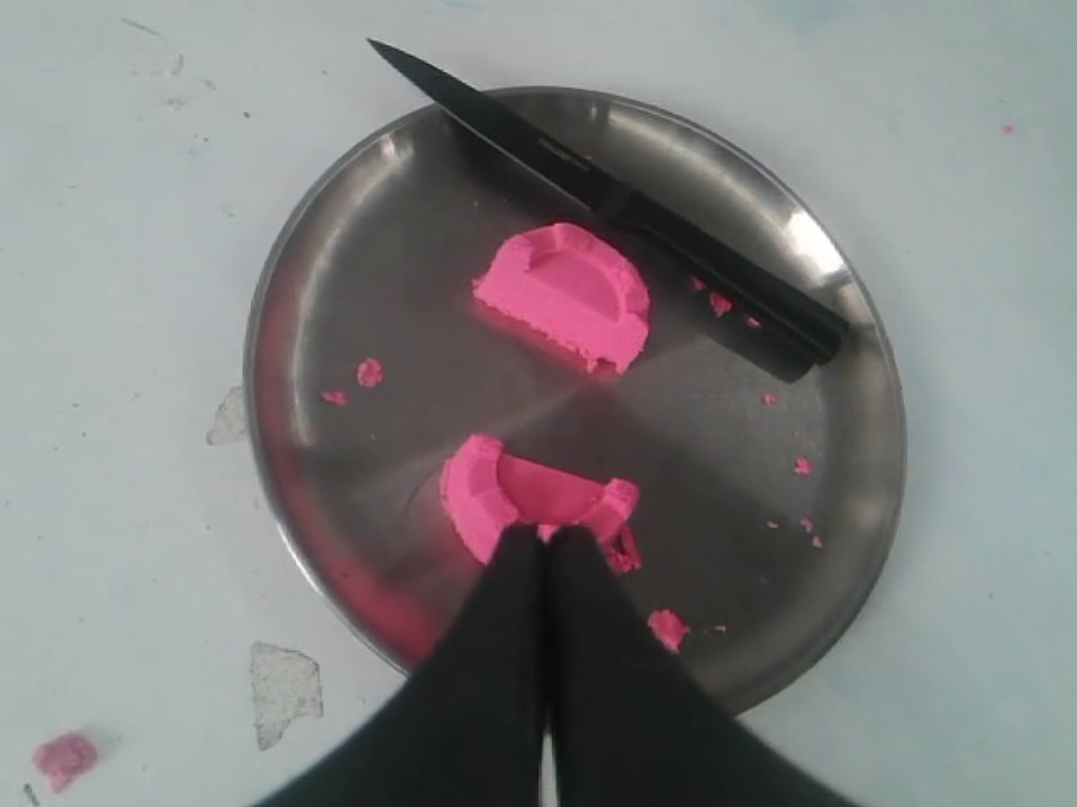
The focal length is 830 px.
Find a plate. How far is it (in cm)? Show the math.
Location: (764, 553)
Edges: (246, 346), (903, 432)
Span in pixels = √((903 - 246)² + (432 - 346)²) = 663 px
Actual span ≈ 27.0 cm
Distance = focal length × actual span / span in pixels = 830 × 27.0 / 663 = 33.8 cm
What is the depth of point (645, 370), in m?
0.344
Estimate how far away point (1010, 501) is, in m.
0.376
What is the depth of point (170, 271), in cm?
31.0
